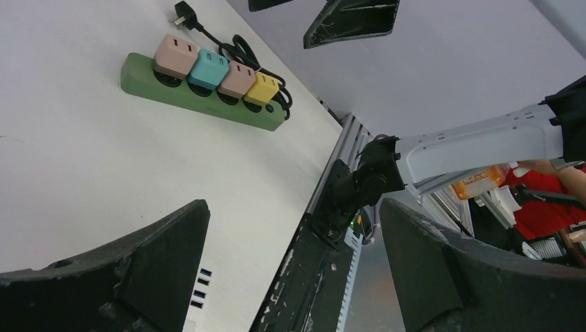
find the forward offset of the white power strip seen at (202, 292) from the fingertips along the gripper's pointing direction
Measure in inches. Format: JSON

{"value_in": 0.8}

